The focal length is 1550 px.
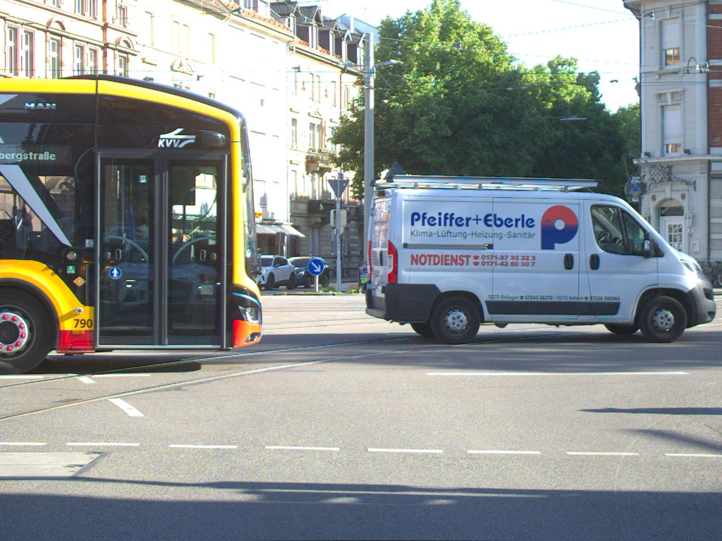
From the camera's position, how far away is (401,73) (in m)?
68.9

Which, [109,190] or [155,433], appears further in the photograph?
[109,190]

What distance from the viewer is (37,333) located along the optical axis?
1659 cm

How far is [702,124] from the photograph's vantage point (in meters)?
58.0

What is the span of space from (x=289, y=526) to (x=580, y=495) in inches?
80.0

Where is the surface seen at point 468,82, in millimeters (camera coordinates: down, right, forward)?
(-8679, 4979, 71763)

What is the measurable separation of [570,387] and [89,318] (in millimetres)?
5963

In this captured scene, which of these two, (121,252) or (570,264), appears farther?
(570,264)

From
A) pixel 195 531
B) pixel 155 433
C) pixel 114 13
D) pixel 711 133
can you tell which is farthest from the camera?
pixel 114 13

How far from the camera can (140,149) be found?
54.7 feet

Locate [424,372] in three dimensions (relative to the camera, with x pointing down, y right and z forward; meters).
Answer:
(1.13, 0.71, 17.22)

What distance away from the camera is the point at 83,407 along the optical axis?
13448 mm

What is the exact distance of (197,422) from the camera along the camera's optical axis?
12.4 metres

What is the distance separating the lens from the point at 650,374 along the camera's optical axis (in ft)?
56.4

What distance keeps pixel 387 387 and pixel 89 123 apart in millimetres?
4328

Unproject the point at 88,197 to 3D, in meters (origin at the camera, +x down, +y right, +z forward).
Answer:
(-0.85, -3.21, 18.20)

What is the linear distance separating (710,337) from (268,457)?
14.1 meters

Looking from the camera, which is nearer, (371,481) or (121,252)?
(371,481)

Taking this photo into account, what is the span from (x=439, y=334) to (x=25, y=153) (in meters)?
7.10

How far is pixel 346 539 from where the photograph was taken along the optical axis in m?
7.80

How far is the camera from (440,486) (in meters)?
9.42

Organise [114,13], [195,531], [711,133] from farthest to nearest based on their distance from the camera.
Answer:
[114,13] > [711,133] > [195,531]

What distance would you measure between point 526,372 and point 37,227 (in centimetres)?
610
